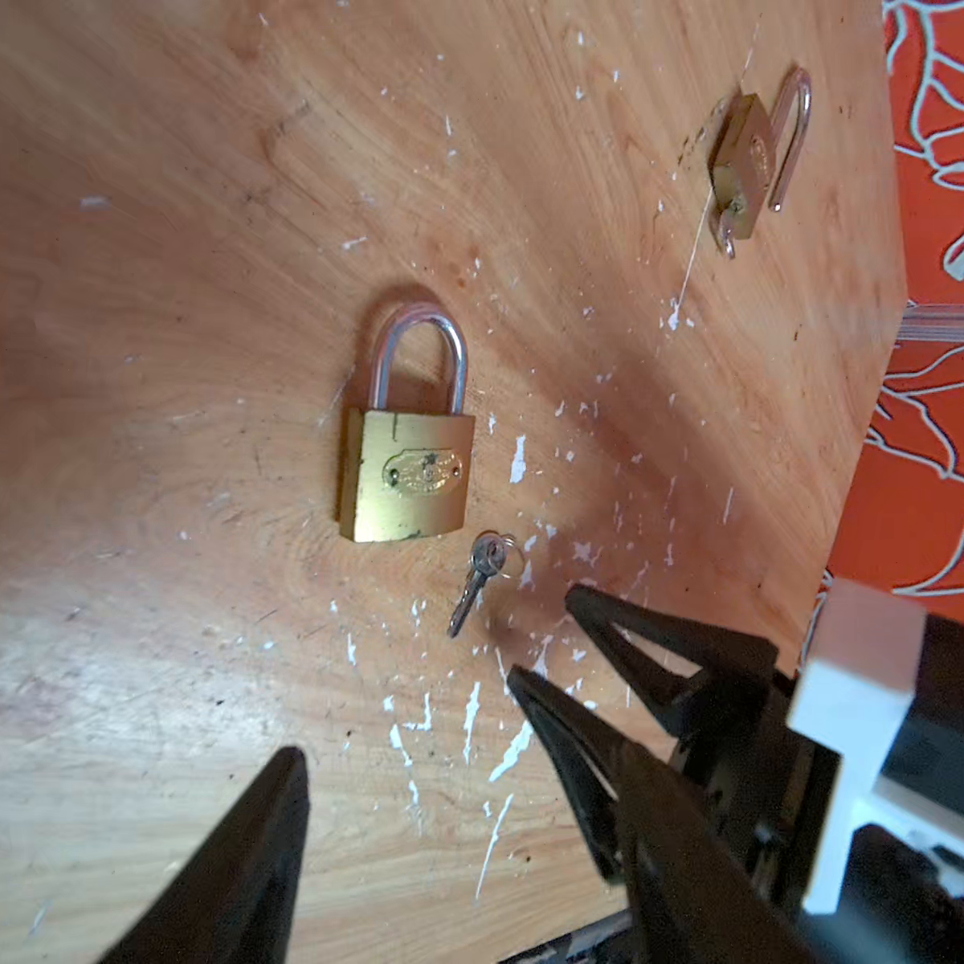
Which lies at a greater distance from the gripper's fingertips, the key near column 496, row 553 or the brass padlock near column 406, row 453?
the key
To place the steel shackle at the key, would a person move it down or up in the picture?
down
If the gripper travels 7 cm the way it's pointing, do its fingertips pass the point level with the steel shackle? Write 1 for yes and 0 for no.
0
